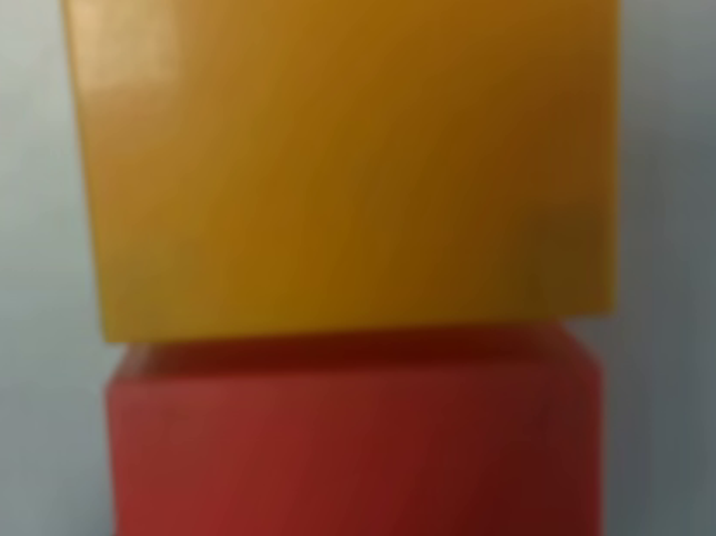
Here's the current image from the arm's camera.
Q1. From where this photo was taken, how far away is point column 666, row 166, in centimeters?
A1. ~11.7 centimeters

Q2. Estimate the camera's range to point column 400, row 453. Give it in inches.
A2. ~3.5 inches

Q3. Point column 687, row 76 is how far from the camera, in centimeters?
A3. ~11.5 centimeters

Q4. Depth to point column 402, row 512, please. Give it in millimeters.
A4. ~89 millimeters

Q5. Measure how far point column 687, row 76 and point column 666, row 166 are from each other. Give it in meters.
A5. ~0.009 meters

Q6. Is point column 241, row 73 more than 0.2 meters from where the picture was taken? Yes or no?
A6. no

